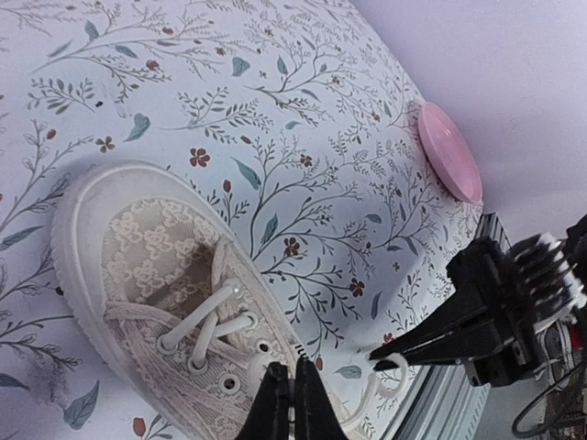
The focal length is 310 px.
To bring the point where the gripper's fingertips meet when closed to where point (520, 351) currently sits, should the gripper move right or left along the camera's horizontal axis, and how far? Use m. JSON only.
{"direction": "right", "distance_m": 0.146}

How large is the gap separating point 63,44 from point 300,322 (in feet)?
0.93

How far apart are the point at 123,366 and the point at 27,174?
0.13 metres

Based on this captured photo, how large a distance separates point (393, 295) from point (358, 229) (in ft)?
0.25

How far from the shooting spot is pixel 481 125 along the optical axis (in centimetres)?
56.6

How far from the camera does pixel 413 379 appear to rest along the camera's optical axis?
26.7 centimetres

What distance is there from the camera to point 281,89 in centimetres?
30.3

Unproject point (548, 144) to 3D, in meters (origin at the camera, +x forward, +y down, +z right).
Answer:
(0.484, -0.148, 0.534)

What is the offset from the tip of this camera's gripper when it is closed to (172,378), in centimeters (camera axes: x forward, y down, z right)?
(1.7, 1.5, -4.9)

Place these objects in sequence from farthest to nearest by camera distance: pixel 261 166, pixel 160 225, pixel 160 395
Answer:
pixel 261 166, pixel 160 225, pixel 160 395

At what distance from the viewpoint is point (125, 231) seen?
0.12 m

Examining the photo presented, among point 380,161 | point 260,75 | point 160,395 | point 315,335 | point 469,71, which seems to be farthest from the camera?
point 469,71

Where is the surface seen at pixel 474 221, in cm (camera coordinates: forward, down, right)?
(50.6, 1.0, 33.6)

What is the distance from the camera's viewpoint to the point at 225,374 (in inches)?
4.70

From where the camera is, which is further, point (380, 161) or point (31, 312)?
point (380, 161)

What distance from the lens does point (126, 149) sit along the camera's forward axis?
0.18 metres

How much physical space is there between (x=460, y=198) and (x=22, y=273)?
549 mm

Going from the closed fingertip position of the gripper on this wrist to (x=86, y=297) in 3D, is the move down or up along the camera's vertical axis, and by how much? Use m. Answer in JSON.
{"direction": "up", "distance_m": 0.018}

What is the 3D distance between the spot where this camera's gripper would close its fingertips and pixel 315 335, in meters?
0.13

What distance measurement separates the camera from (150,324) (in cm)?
11.5

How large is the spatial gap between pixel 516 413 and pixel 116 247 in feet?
2.24

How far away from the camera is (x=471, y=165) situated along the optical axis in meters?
0.54

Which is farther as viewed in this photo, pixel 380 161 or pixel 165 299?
pixel 380 161

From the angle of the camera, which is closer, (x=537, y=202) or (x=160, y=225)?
(x=160, y=225)

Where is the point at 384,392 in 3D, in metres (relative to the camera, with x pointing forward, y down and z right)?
(0.239, 0.157, 0.083)

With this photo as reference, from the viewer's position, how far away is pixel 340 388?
21.5cm

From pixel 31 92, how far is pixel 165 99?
4.08 inches
